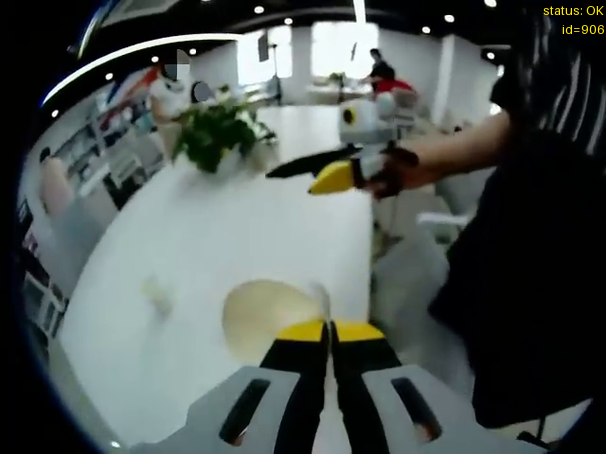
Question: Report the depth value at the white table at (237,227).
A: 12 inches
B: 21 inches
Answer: B: 21 inches

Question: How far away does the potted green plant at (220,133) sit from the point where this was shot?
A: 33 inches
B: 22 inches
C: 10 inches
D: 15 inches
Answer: B: 22 inches

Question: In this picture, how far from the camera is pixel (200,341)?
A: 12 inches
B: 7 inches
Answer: A: 12 inches

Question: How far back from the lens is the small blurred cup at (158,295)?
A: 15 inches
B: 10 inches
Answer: A: 15 inches

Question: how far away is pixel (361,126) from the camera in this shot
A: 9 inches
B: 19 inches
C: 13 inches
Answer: A: 9 inches

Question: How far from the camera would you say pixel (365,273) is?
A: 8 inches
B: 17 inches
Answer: B: 17 inches

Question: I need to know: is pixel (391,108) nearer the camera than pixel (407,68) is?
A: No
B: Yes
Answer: B: Yes

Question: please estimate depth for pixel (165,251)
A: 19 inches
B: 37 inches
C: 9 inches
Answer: A: 19 inches

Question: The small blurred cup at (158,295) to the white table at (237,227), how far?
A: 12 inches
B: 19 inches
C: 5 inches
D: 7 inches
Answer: A: 12 inches

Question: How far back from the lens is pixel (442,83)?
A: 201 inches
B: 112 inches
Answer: B: 112 inches

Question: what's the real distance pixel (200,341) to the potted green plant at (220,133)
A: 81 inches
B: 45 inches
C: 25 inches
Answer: C: 25 inches

